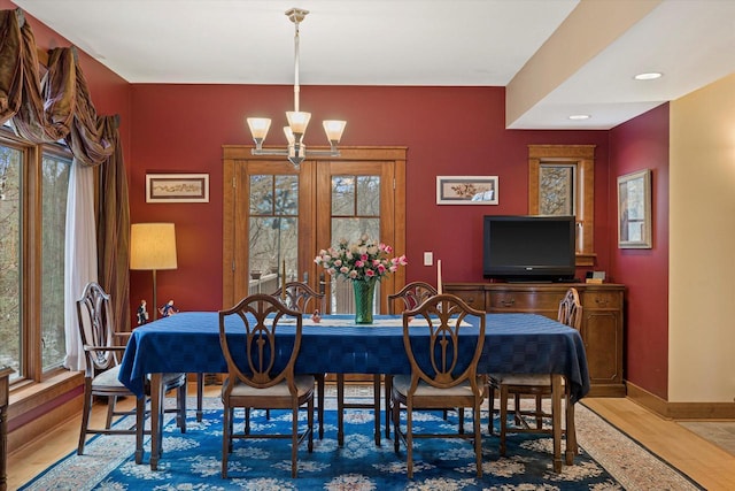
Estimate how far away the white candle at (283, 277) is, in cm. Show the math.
Edges: (283, 259), (283, 300)
Actual size ≈ 27.2 cm
Size in the image = 300 − 259 = 41 px
Focal length ≈ 610 px
Depth = focal length × actual size ÷ size in the image = 610 × 27.2 ÷ 41 = 404.7 cm
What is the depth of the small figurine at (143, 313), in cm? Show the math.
Edges: (141, 300), (144, 324)
Actual size ≈ 21.7 cm
Size in the image = √((144 − 141)² + (324 − 300)²) = 24 px
Depth = focal length × actual size ÷ size in the image = 610 × 21.7 ÷ 24 = 551.5 cm
